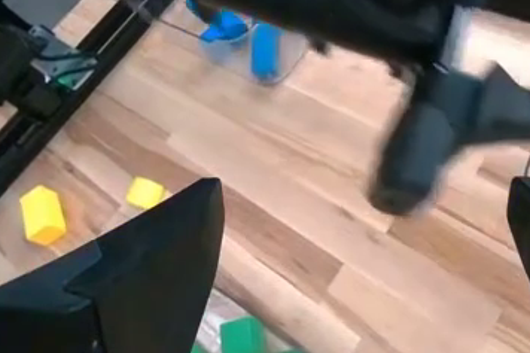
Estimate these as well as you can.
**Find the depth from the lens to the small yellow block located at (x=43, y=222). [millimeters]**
556 millimeters

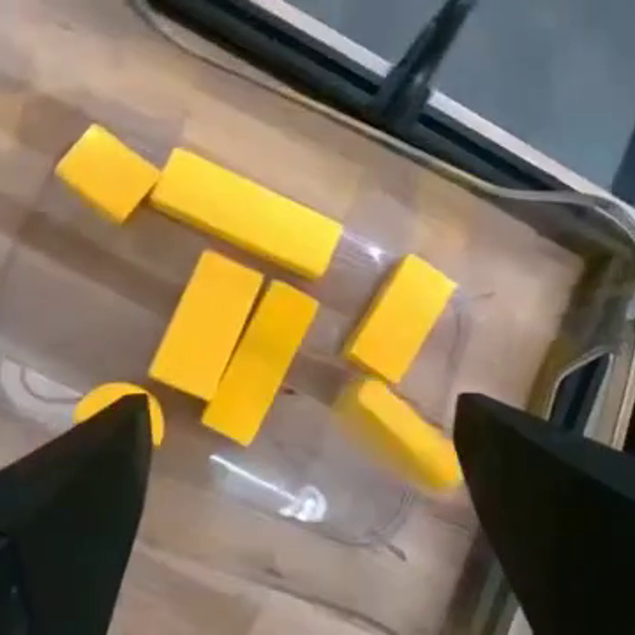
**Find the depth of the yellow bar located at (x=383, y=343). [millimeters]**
278 millimeters

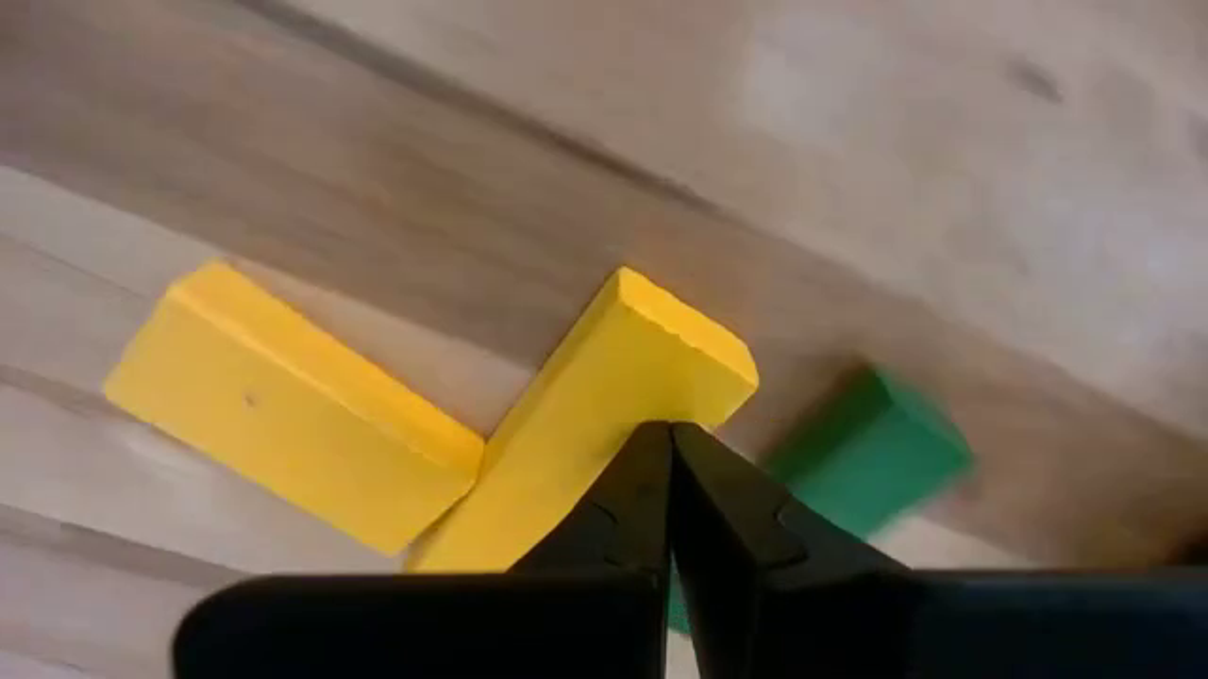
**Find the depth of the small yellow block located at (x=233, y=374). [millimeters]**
102 millimeters

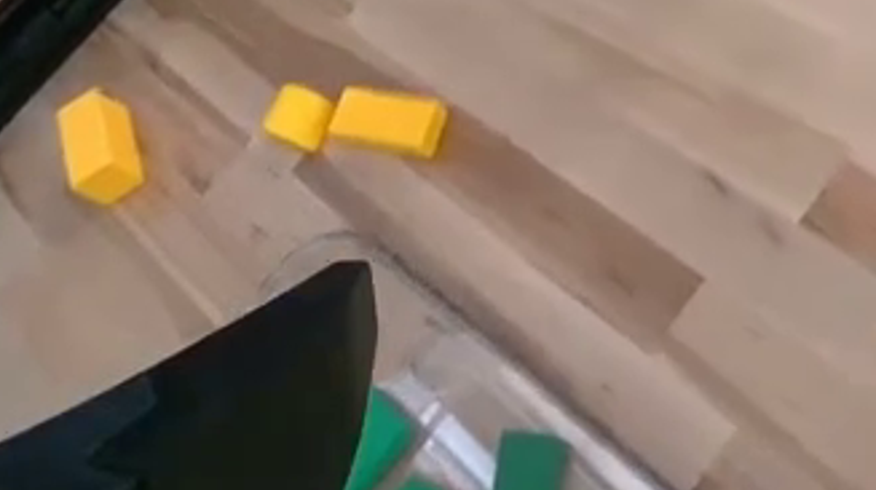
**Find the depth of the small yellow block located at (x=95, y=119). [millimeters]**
527 millimeters

